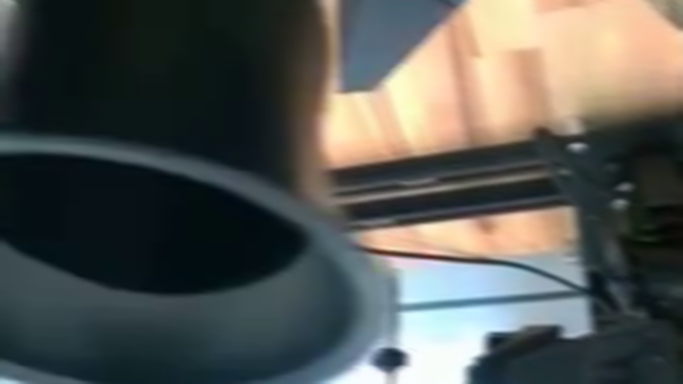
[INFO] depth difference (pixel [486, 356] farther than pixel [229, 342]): 27 cm
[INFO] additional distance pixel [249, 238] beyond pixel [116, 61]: 3 cm
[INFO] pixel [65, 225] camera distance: 8 cm
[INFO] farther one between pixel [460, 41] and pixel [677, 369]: pixel [460, 41]
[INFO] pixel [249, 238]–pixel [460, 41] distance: 43 cm
